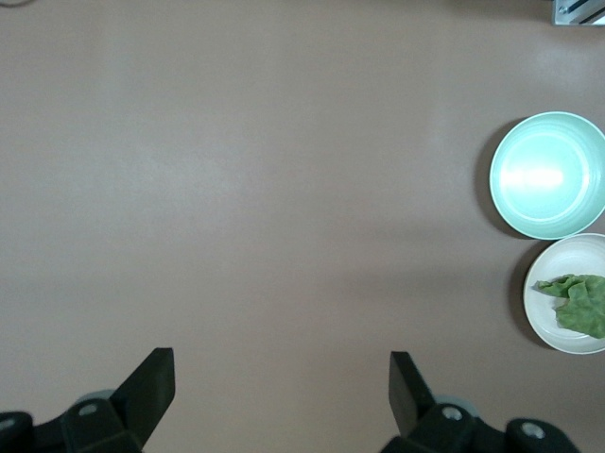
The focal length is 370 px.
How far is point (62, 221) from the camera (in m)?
0.584
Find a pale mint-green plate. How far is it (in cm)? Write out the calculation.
Location: (546, 174)
Endpoints: (547, 112), (547, 239)
Apparent span = 239 - 112 = 127 px
Real span ~ 19.8 cm
Distance from the camera = focal length * real span / apparent span = 370 * 19.8 / 127 = 57.7 cm
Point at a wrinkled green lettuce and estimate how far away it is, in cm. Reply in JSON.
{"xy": [580, 315], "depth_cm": 59.6}
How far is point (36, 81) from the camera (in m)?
0.567
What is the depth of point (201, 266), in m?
0.593
